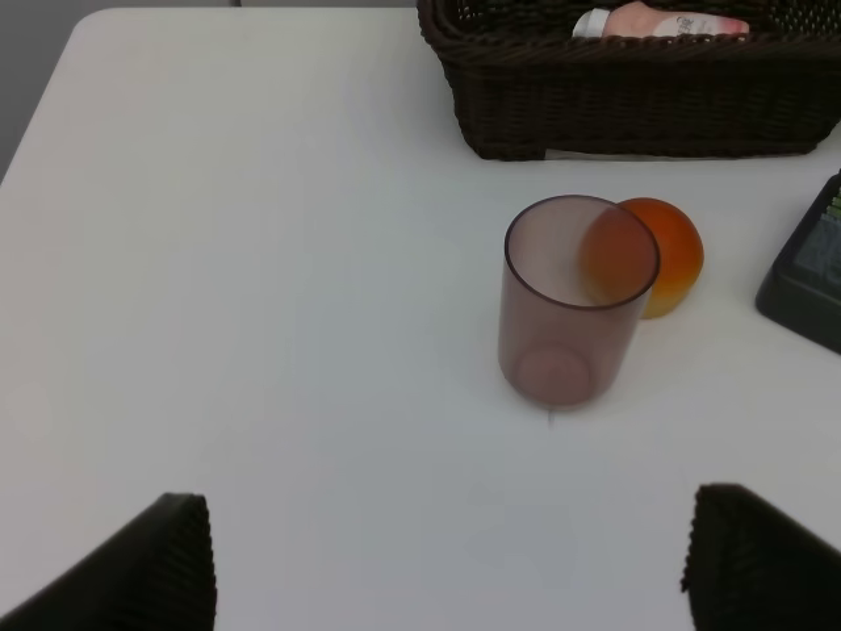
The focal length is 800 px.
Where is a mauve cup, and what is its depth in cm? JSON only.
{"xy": [582, 259], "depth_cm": 40.6}
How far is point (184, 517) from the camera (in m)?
0.105
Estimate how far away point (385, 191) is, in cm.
52.3
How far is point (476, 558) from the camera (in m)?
0.382
